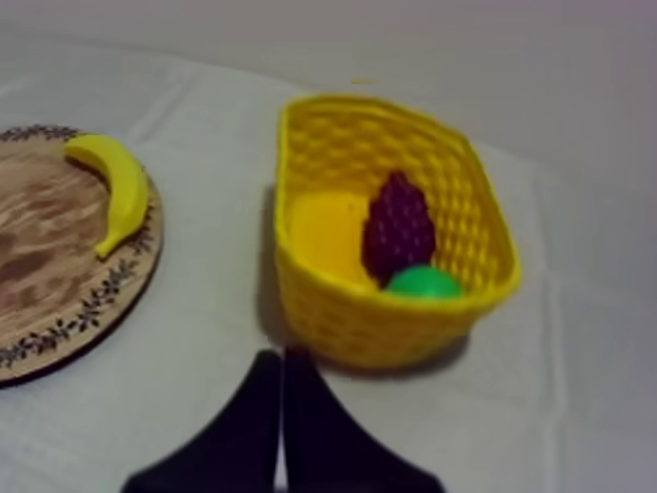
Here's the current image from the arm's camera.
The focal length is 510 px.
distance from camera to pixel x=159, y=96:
55.5 centimetres
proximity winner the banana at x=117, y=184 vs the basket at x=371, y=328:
The basket
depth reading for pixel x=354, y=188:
49.5 centimetres
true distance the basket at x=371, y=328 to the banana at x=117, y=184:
24.0 centimetres
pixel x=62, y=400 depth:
30.0 centimetres
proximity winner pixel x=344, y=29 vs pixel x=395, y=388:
Pixel x=395, y=388
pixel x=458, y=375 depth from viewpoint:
39.1 centimetres
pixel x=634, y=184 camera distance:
64.2 centimetres
